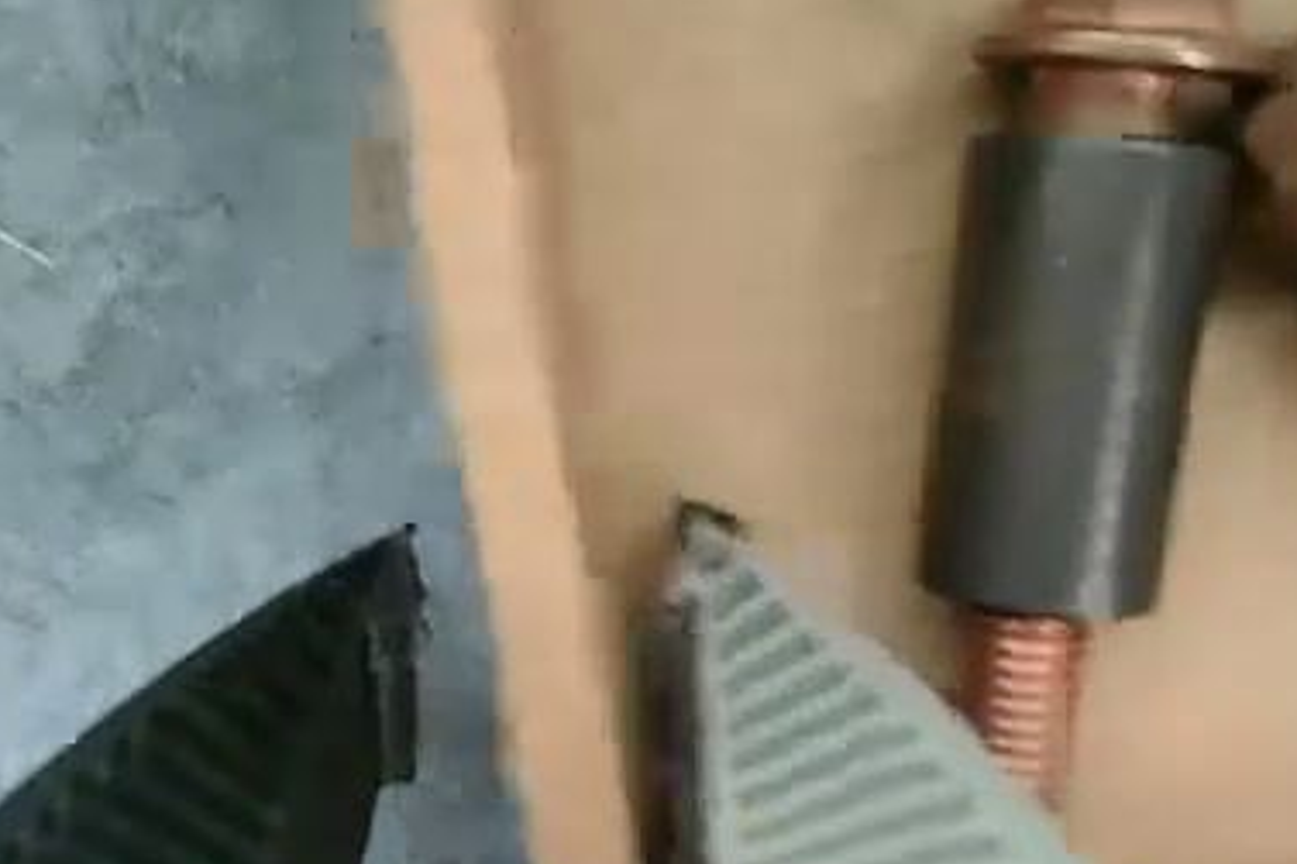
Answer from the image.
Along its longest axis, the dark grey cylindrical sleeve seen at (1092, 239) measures 0.04 m.
